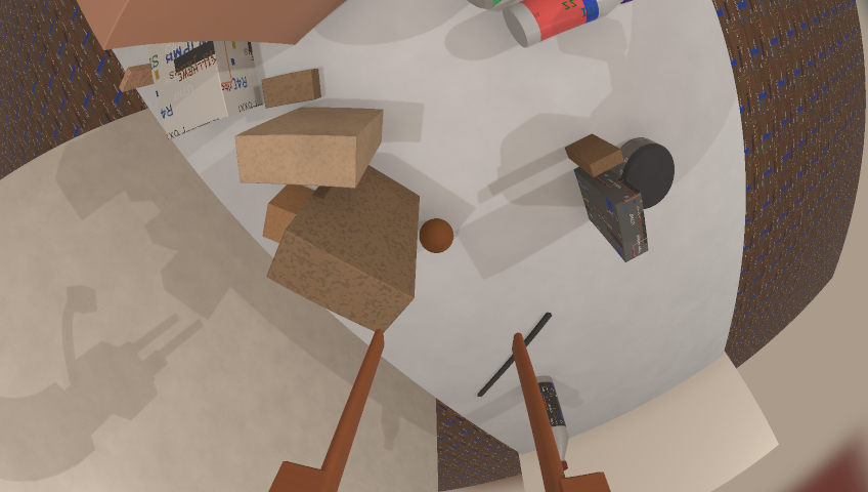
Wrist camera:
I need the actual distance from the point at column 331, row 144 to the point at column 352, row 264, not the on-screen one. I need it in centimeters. 8
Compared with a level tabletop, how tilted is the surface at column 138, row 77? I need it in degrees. 90
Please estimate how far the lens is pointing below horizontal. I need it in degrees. 58
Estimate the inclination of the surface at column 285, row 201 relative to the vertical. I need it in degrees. 0
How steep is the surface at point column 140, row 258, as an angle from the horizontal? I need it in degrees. 90
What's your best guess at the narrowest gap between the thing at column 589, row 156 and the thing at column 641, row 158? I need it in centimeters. 3
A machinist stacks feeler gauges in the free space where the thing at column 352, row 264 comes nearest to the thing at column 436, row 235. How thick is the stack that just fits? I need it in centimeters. 2
